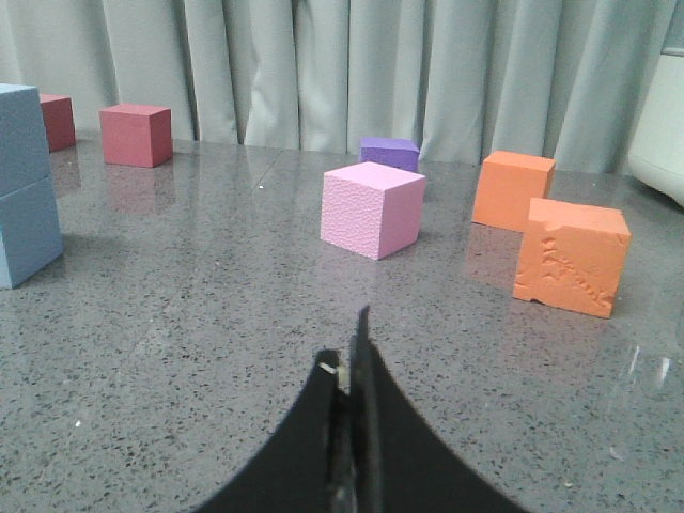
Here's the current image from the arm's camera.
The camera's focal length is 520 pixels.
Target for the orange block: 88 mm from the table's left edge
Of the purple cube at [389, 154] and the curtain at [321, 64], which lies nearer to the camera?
The purple cube.

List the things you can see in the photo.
There are blue, red, pink, purple and orange blocks, a speckled surface, a pale curtain, a rounded white object and a dark gripper.

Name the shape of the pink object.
A cube

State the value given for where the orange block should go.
The orange block should go 88 mm from the table's left edge.

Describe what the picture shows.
A dark gripper points across a speckled grey surface with colourful blocks spread over it, in front of a pale curtain.

